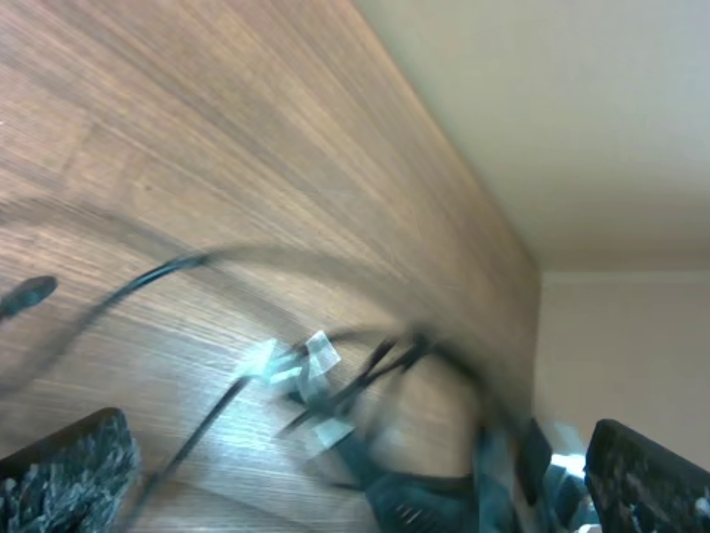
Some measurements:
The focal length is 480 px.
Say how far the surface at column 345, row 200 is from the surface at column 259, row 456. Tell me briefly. Approximately 24.7 cm.
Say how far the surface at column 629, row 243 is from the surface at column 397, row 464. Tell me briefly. Approximately 61.7 cm.
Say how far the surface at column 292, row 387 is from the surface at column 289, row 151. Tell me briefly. Approximately 20.3 cm.
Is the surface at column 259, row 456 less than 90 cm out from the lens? Yep
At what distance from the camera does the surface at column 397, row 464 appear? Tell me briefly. About 54.6 cm from the camera.
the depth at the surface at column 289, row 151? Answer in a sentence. The camera is 41.7 cm from the surface at column 289, row 151.
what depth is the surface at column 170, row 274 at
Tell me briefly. 32.3 cm.
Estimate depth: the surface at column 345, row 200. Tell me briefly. 48.0 cm.
